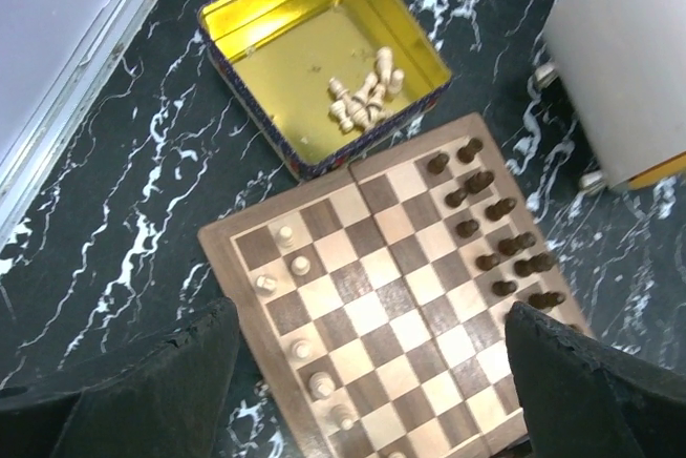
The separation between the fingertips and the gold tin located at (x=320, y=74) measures 0.36 m.
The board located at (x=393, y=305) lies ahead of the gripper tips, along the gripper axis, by 0.14 m.
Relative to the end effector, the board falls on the right.
